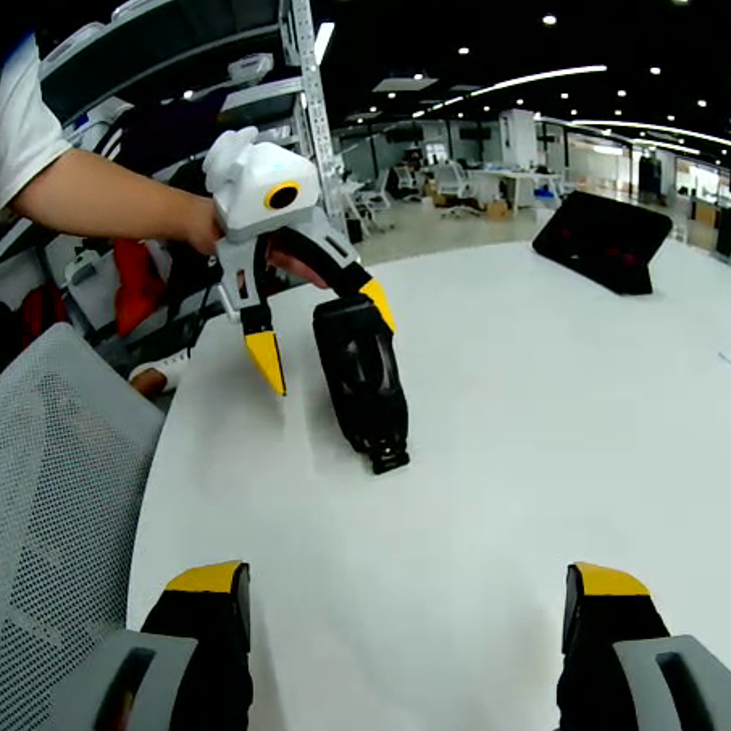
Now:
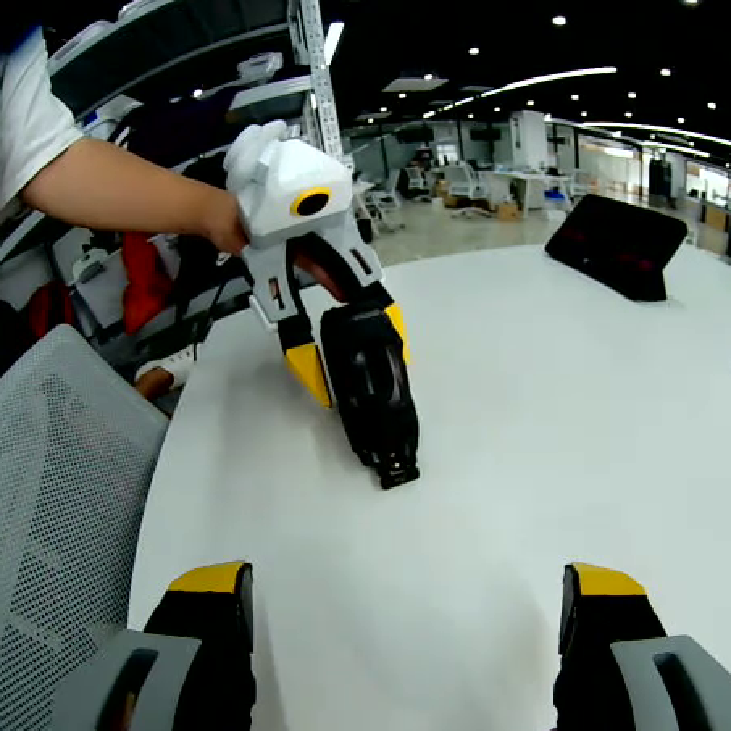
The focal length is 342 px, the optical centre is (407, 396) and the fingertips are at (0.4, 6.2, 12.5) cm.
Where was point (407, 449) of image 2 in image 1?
[397, 435]
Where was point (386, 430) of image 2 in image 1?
[376, 415]
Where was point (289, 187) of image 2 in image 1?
[262, 183]
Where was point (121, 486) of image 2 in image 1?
[119, 484]
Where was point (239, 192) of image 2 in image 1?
[217, 192]
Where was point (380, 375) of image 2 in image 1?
[370, 363]
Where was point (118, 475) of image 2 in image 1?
[116, 472]
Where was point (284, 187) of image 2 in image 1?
[258, 183]
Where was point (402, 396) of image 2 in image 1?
[392, 383]
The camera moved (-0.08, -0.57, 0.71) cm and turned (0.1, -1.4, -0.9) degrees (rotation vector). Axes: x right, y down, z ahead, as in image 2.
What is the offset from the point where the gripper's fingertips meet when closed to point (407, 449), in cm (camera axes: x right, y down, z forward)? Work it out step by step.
Same point in image 1: (397, 435)
Lens distortion: too large to triangulate
Depth by eye ≈ 20.4 cm
Right of the camera = (x - centre x) × depth / focal length = (407 - 407) × 20.4 / 342 = 0.0 cm
Down from the camera = (y - centre y) × depth / focal length = (449 - 396) × 20.4 / 342 = 3.2 cm
Offset = (right, down, depth) - fingertips = (0.0, 3.2, 20.4) - (0.4, 6.2, 12.5) = (-0.4, -3.0, 7.9) cm
Would the fingertips close on that exact spot? no
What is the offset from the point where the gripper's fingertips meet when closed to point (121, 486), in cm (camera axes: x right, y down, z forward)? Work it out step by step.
Same point in image 1: (119, 484)
Lens distortion: too large to triangulate
Depth by eye ≈ 20.9 cm
Right of the camera ≈ -24.5 cm
Down from the camera ≈ 7.7 cm
Offset = (right, down, depth) - fingertips = (-24.5, 7.7, 20.9) - (0.4, 6.2, 12.5) = (-24.9, 1.5, 8.4) cm
Would the fingertips close on that exact spot? no
